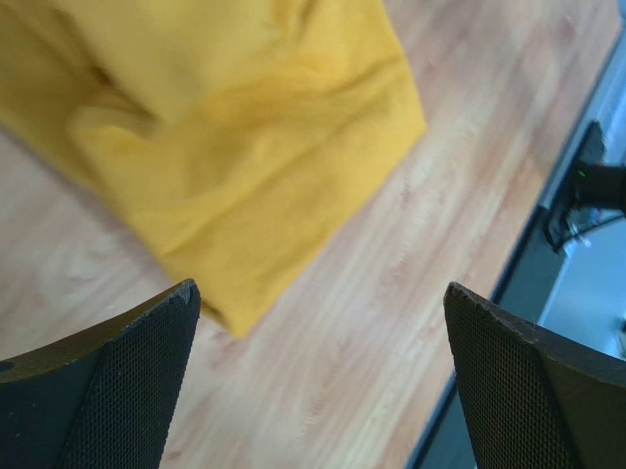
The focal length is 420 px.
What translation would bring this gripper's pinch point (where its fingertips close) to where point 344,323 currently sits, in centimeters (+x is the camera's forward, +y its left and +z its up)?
(19.2, -2.3, -5.1)

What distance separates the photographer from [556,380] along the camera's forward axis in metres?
0.076

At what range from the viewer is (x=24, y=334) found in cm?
20.4

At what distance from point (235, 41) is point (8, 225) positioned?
0.132 meters

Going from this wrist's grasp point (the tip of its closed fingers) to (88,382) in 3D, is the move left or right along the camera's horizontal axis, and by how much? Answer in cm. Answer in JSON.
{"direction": "left", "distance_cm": 4.5}

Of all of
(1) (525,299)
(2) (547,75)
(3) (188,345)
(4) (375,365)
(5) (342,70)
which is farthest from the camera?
(1) (525,299)

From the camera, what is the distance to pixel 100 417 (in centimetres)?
8.5

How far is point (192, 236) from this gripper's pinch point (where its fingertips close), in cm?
10.4

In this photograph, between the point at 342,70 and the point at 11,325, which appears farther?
the point at 342,70

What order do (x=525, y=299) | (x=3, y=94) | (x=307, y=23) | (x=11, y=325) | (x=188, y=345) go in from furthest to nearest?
(x=525, y=299) → (x=307, y=23) → (x=11, y=325) → (x=3, y=94) → (x=188, y=345)

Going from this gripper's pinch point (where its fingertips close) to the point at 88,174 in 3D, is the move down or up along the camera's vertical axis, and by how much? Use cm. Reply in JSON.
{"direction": "up", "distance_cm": 4.8}

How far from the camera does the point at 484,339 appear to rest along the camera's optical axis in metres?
0.109

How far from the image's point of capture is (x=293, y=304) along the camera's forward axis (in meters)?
0.304

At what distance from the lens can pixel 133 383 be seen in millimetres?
99

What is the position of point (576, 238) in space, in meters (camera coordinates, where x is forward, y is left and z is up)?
(0.586, -0.373, -0.005)

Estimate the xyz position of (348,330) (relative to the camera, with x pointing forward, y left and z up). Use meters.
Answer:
(0.346, -0.029, -0.079)

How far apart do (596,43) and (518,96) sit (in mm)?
236

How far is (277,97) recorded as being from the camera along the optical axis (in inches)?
10.04

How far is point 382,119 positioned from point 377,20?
0.063m

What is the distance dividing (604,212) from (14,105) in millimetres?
697

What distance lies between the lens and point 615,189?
527 mm

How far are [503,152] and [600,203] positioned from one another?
19.6 centimetres

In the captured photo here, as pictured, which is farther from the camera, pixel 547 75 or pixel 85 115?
pixel 547 75

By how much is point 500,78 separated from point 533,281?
0.268 metres

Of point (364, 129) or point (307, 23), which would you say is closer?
point (307, 23)

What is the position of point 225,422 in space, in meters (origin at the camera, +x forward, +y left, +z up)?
(0.283, 0.059, -0.126)

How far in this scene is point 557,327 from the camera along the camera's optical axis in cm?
62.9
